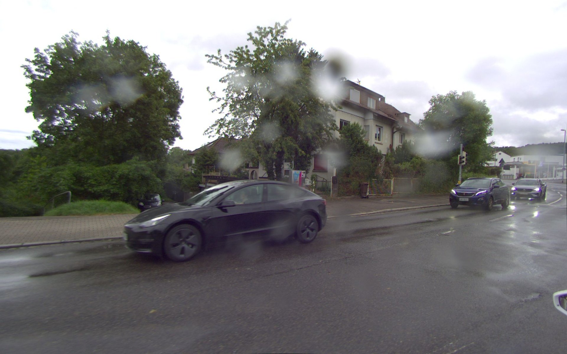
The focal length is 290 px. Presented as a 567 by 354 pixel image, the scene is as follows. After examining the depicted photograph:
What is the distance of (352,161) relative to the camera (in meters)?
18.4

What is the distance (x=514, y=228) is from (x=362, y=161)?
1039cm

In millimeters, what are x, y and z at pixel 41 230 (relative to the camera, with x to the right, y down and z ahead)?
(-6096, 1243, 7264)

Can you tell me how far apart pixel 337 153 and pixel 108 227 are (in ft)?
45.0

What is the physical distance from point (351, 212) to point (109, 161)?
728 inches

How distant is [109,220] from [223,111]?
46.8ft

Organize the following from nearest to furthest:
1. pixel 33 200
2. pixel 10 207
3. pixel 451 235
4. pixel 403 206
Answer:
pixel 451 235 < pixel 403 206 < pixel 10 207 < pixel 33 200

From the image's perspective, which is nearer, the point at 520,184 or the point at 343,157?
the point at 343,157

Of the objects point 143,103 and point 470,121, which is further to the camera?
point 470,121

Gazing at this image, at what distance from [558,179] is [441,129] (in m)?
56.0

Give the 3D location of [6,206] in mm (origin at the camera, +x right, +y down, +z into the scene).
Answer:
(-17896, 1706, 18649)

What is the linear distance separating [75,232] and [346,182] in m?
14.6

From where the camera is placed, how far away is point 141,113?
20.1 m

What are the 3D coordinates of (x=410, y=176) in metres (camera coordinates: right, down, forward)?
(9.12, -0.15, 21.14)

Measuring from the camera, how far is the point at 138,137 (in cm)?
2186

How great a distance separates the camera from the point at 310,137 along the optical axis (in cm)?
1803

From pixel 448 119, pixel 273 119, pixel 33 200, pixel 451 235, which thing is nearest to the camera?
pixel 451 235

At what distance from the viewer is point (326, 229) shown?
286 inches

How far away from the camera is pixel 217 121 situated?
63.2ft

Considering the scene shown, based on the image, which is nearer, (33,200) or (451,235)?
(451,235)

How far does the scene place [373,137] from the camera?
89.3 ft

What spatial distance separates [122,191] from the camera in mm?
19099

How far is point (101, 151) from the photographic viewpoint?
20.3 meters
